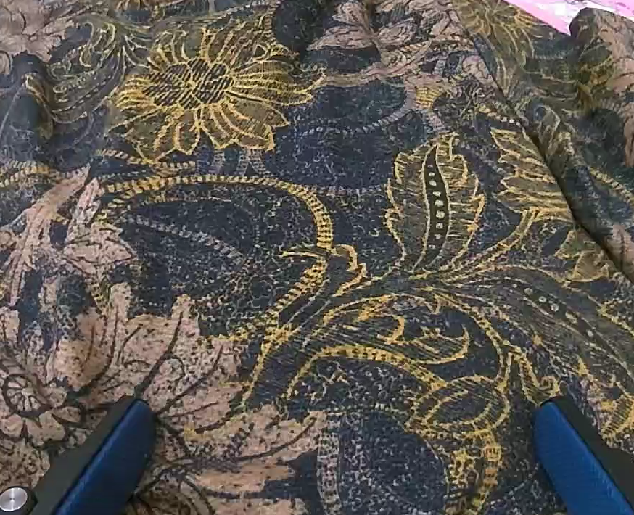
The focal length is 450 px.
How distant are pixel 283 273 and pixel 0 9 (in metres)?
0.312

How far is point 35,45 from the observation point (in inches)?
8.93

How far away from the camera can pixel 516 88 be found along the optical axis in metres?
0.175

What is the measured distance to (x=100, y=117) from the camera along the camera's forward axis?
186 mm

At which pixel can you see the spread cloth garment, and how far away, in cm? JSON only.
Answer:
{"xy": [277, 225], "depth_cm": 14.4}

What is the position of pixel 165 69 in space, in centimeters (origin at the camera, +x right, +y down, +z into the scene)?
(-6.8, -8.4, 18.0)

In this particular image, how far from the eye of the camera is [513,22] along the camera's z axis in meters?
0.213

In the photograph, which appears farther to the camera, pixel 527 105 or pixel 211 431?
pixel 527 105

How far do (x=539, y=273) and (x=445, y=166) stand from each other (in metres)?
0.054

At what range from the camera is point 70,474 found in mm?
70

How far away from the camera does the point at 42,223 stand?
0.145 m

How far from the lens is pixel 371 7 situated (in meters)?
0.203

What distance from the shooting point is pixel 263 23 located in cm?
18.8

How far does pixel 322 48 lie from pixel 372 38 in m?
0.028

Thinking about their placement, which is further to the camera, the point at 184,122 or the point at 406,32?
the point at 406,32

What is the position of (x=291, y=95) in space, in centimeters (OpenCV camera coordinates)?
(-1.1, -6.7, 17.6)

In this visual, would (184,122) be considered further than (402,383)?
Yes

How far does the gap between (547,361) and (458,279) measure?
37 mm
